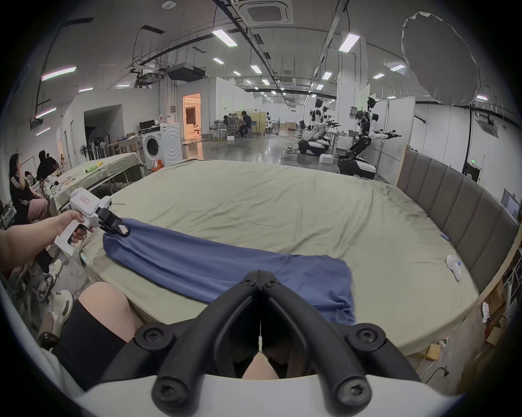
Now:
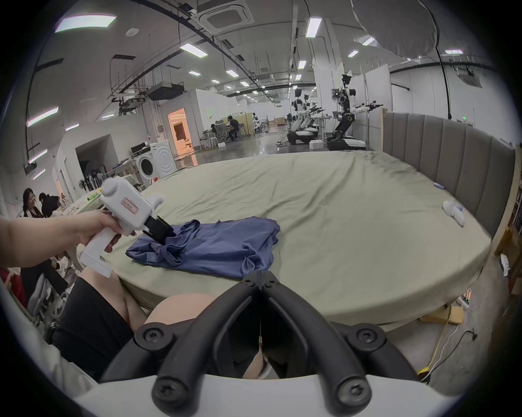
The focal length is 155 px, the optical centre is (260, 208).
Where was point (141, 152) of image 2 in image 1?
[149, 130]
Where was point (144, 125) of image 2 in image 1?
[157, 102]
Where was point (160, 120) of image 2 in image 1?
[174, 100]
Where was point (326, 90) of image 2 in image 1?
[346, 106]
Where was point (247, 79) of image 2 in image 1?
[269, 78]
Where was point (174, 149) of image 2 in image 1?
[182, 133]
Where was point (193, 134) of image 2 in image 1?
[204, 121]
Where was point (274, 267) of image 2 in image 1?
hidden
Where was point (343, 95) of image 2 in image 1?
[364, 118]
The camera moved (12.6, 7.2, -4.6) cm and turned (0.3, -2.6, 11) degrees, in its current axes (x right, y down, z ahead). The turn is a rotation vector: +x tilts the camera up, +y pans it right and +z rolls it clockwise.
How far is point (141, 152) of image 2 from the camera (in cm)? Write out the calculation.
In image 1: (149, 130)
Lens distortion: too large to triangulate
Estimated depth ≈ 230.3 cm
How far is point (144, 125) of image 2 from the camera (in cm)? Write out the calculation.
In image 1: (157, 102)
Lens distortion: too large to triangulate
Estimated depth ≈ 582.7 cm
